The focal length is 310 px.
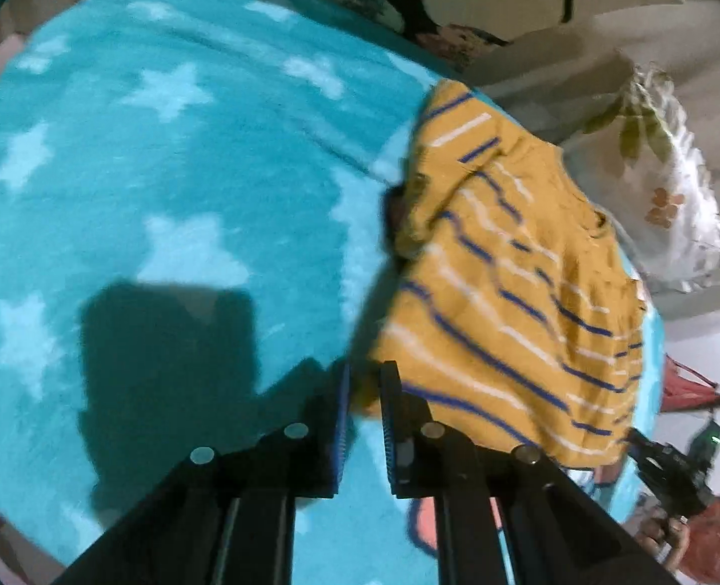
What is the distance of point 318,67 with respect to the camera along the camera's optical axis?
0.576 ft

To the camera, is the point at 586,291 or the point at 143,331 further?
the point at 586,291

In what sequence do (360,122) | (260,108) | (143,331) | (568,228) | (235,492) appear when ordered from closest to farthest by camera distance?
(235,492) < (143,331) < (260,108) < (360,122) < (568,228)

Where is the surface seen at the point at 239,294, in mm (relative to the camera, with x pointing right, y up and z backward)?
(-56, -1, -137)

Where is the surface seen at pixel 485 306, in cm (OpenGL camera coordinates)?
(6.7, -0.7, -15.7)

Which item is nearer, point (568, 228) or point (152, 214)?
point (152, 214)

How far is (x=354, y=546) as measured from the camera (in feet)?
0.437

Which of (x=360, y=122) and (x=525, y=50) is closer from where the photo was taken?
(x=360, y=122)

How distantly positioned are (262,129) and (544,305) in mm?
212

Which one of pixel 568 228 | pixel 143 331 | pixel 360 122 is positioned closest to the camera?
pixel 143 331

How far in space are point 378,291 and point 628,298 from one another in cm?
36.3

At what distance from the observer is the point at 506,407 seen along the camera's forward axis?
0.536 feet

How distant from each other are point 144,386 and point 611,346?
0.323 m

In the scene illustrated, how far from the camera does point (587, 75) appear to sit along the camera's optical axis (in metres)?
0.210

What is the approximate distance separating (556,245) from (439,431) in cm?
19.8

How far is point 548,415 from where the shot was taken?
0.568 ft

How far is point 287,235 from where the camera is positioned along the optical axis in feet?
0.498

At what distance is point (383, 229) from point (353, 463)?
0.131 metres

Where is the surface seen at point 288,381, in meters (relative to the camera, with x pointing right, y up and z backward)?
(-0.034, -0.042, -0.140)

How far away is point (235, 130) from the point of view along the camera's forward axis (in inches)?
5.79

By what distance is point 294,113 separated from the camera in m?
0.163

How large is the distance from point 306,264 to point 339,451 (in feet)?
0.327

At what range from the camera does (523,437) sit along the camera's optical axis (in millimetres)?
171
